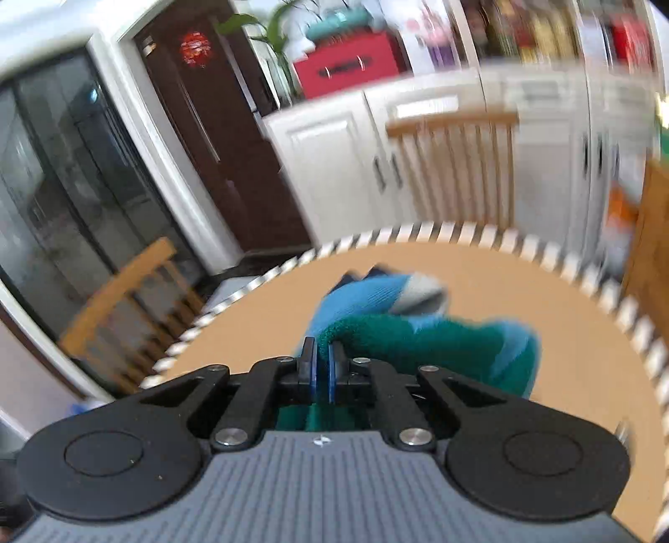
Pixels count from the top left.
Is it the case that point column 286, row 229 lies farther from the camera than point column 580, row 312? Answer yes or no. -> Yes
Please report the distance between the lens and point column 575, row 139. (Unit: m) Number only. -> 0.877
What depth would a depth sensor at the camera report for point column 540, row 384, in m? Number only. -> 0.316
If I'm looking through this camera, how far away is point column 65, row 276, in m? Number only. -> 1.654
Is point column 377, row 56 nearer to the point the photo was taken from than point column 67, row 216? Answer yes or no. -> Yes
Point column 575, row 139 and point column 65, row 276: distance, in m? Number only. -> 2.969
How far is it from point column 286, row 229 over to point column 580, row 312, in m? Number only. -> 2.190
